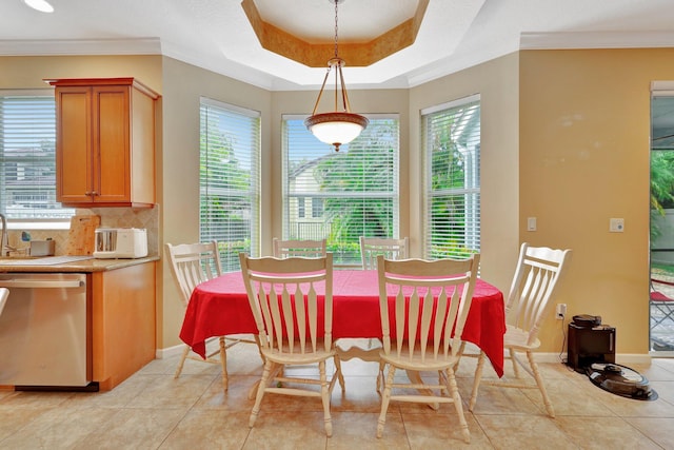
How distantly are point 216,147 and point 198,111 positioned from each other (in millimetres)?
359

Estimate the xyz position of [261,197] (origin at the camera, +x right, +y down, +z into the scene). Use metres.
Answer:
(-0.82, -0.30, 3.61)

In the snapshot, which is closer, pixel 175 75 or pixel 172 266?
pixel 172 266

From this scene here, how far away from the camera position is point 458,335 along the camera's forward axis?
1.72 meters

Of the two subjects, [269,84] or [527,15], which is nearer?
[527,15]

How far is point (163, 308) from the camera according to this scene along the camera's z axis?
113 inches

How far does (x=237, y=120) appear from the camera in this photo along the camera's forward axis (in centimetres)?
345

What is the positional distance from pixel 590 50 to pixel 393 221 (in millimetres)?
2254

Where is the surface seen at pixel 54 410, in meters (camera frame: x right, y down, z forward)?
(-1.77, 1.16, 2.08)

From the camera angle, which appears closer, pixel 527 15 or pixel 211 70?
pixel 527 15

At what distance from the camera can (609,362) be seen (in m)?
2.68

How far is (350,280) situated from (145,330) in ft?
5.89

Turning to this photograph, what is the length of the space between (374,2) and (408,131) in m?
1.43

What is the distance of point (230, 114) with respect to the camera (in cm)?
339

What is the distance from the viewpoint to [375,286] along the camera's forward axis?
2.09m

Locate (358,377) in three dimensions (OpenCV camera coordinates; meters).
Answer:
(0.16, 1.15, 2.50)

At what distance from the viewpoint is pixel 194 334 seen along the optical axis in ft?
6.51

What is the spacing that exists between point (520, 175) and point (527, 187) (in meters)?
0.11

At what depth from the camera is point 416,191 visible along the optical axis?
11.7 ft

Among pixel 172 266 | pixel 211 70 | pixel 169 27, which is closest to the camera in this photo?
pixel 172 266

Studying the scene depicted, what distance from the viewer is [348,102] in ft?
11.1

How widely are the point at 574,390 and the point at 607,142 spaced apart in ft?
6.54

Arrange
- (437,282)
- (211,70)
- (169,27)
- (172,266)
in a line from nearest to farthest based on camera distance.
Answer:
(437,282) → (172,266) → (169,27) → (211,70)
